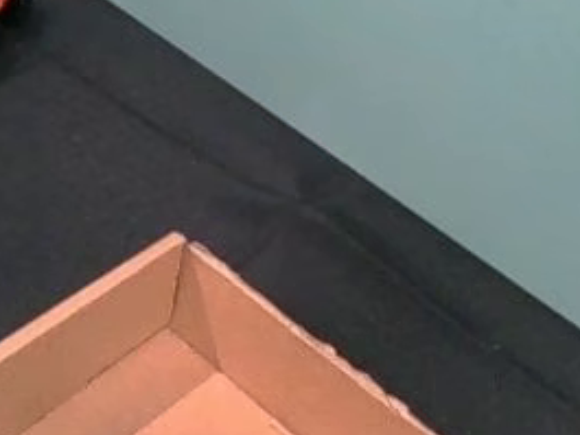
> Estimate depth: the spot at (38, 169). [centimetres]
roughly 31.7 cm
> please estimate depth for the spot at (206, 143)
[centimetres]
roughly 34.7 cm
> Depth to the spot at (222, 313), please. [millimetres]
roughly 259 mm
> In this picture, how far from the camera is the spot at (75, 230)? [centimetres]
roughly 30.1 cm
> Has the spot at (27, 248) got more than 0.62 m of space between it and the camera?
no
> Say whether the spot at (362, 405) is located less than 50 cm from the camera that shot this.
yes
